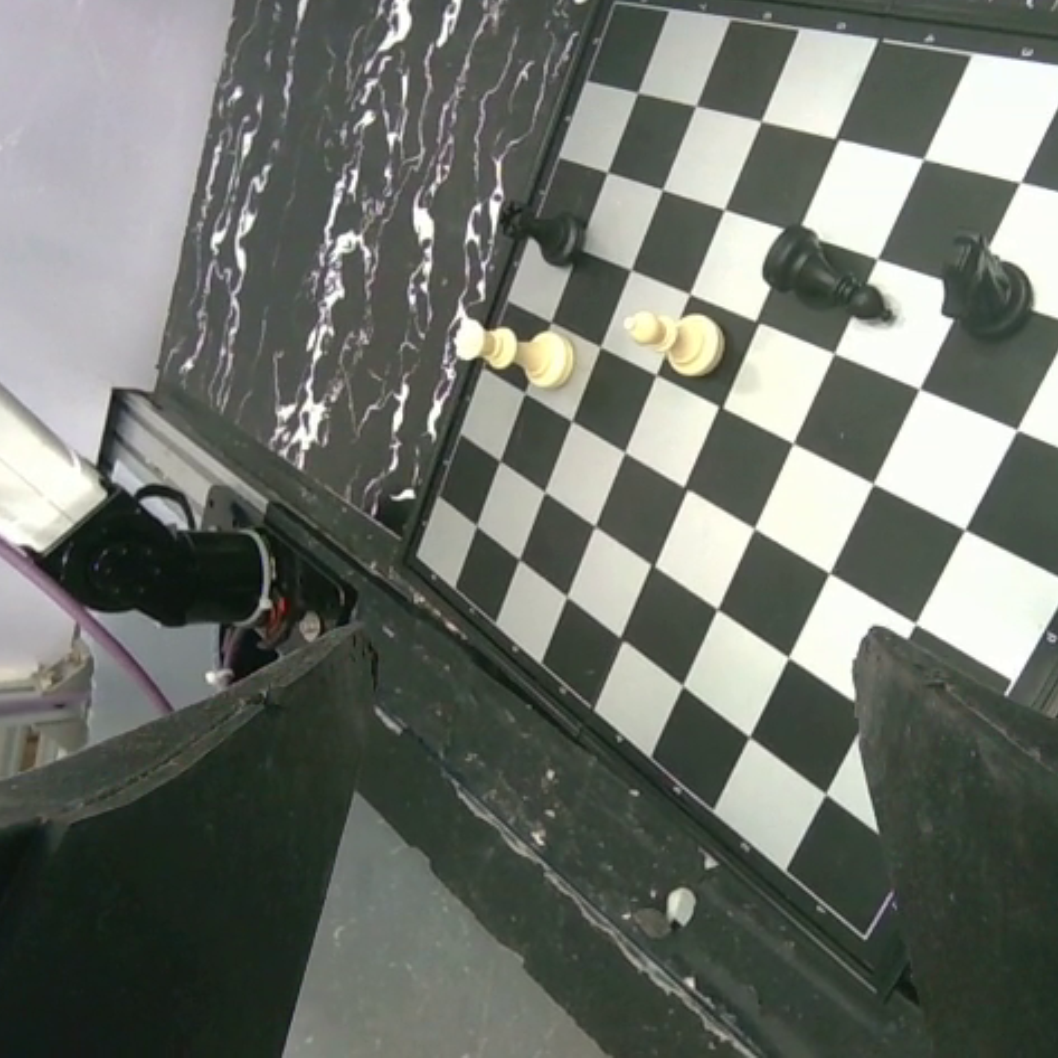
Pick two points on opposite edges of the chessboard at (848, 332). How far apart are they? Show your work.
Real size ≈ 30.0 cm
Edges: (609, 740), (1020, 40)
Apparent size = √((1020 - 609)² + (740 - 40)²) = 812 px
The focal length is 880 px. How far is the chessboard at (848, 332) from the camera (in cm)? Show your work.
Distance from the camera = focal length · real size / apparent size = 880 · 30.0 / 812 = 32.5 cm
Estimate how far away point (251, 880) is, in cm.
9.9
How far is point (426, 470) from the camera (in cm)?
50.1
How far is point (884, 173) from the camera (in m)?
0.308
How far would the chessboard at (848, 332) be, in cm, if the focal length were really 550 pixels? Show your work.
Distance from the camera = focal length · real size / apparent size = 550 · 30.0 / 812 = 20.3 cm
